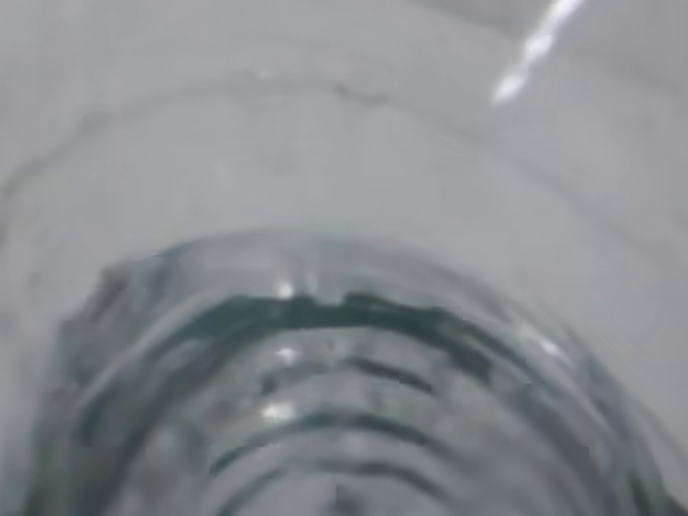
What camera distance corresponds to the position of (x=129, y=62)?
32.0cm

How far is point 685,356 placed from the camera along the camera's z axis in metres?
0.31

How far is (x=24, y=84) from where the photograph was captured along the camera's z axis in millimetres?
305

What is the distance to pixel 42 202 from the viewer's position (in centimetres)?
26.9

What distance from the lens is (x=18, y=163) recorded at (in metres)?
0.28

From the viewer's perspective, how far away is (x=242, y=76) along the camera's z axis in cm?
33.0

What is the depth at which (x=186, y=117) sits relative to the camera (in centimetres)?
31.1

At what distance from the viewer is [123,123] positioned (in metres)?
0.30

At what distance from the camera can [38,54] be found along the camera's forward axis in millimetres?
315
